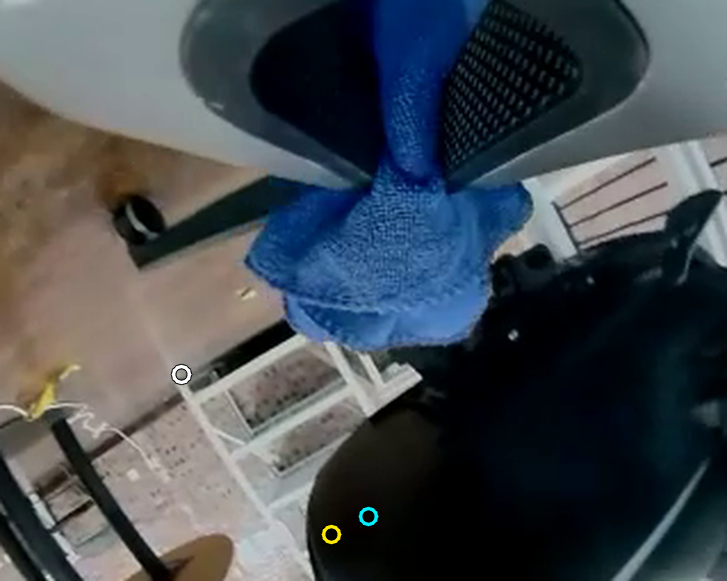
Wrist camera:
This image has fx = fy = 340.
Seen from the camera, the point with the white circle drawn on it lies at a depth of 189.3 cm.
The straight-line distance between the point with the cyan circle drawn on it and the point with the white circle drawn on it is 201.1 cm.
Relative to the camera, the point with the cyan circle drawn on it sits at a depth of 22.4 cm.
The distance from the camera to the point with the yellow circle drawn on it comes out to 22.9 cm.
